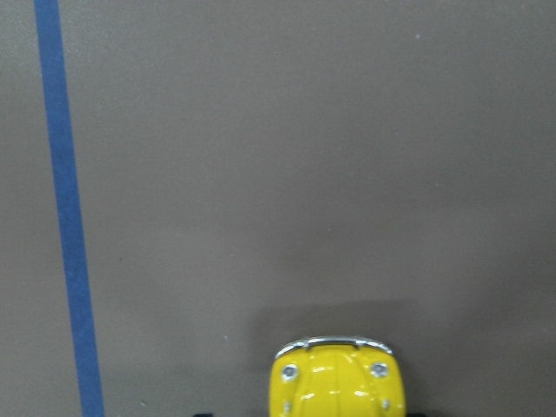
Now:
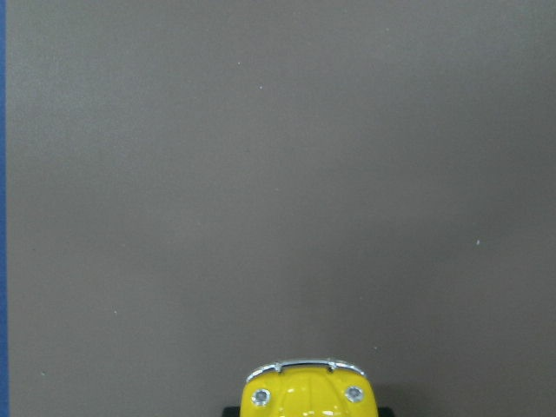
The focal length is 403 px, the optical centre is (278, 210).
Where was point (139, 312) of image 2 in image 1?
[252, 335]
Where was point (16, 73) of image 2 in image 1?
[75, 22]
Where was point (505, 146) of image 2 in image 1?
out of view
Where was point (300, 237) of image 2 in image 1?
[462, 247]
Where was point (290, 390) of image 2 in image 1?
moved
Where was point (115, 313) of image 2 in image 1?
[223, 335]
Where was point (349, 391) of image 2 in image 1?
moved
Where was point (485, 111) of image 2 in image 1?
out of view
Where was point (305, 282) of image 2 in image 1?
[466, 305]
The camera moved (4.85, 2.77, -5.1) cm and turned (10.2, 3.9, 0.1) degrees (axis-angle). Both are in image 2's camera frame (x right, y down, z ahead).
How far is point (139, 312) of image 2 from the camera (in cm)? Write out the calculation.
In image 1: (252, 335)
Lens distortion: small
Corrected for the turn = (252, 335) rotated by (-10.2, -3.9, -0.1) degrees = (221, 421)
Disparity in y = 421 - 312 = 109 px
Pixels from centre = 421 - 210 = 211 px
Depth = (focal length · move down - pixels from centre · move ahead) / disparity = (403 · 2.77 - 211 · (-5.1)) / 109 = (1116.31 - (-1076.1)) / 109 = 2192.41 / 109 = 20.1 cm
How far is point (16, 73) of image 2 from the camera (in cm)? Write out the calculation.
In image 1: (75, 22)
Lens distortion: small
Corrected for the turn = (75, 22) rotated by (-10.2, -3.9, -0.1) degrees = (54, 99)
Disparity in x = 54 - 16 = 38 px
Pixels from centre = 54 - 278 = -224 px
Depth = (focal length · move right - pixels from centre · move ahead) / disparity = (403 · 4.85 - (-224) · (-5.1)) / 38 = (1954.55 - 1142.4) / 38 = 812.15 / 38 = 21.4 cm
